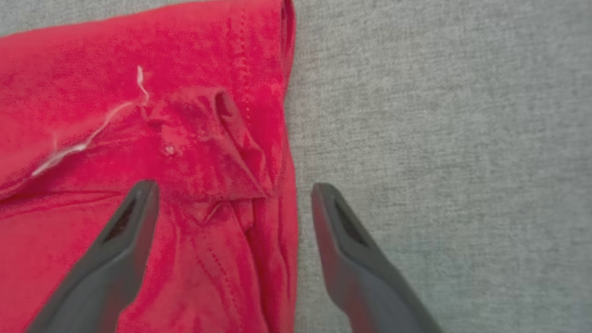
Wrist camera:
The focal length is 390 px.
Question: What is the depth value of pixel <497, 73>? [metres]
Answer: 0.127 m

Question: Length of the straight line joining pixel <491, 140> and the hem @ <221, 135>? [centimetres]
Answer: 8.1 cm

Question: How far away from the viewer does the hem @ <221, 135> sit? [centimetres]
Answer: 12.0 cm

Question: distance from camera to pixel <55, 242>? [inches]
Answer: 5.6 in

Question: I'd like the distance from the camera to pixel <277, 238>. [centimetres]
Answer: 12.9 cm

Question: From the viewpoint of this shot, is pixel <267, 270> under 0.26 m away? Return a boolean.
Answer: true

